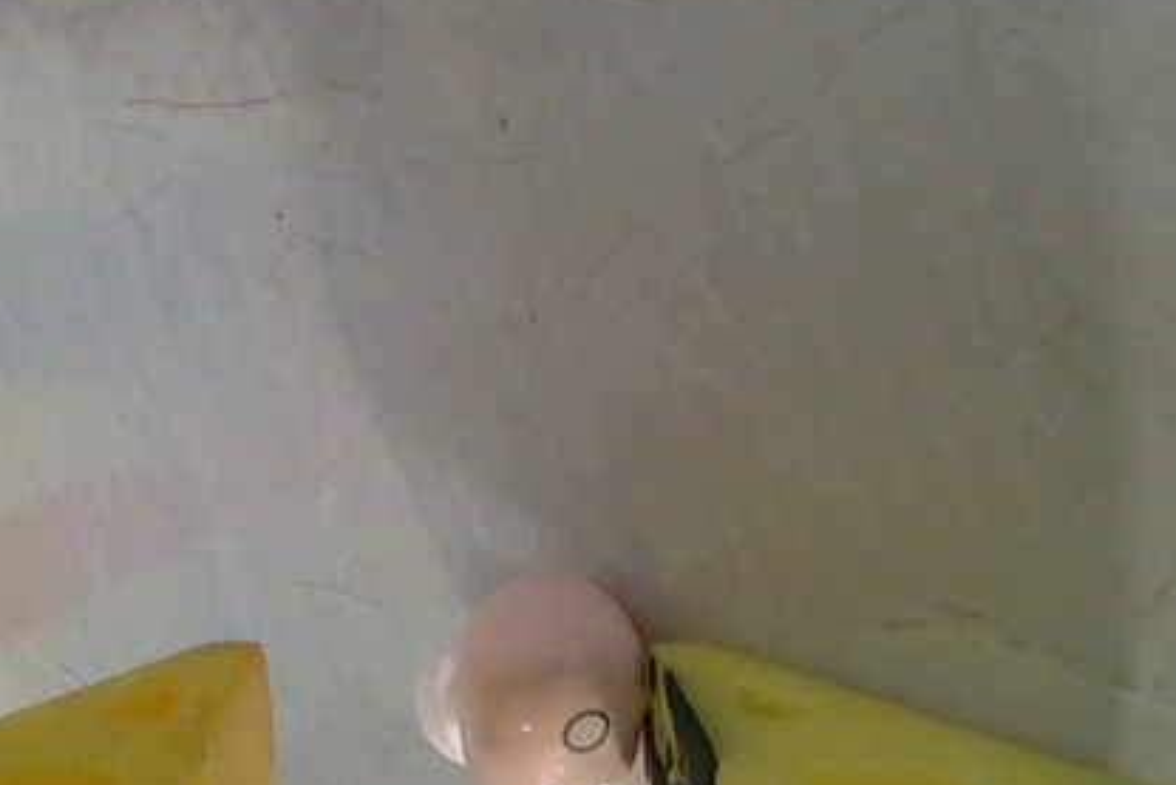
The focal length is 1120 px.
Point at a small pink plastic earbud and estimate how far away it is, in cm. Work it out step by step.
Position in the image: (536, 704)
Opposite edges: (472, 623), (628, 780)
Span in pixels = √((628 − 472)² + (780 − 623)²) = 221 px
True span ≈ 1.8 cm
Distance = focal length × true span / span in pixels = 1120 × 1.8 / 221 = 9.1 cm
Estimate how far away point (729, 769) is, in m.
0.069
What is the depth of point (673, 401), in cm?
8.5
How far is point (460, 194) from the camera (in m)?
0.096
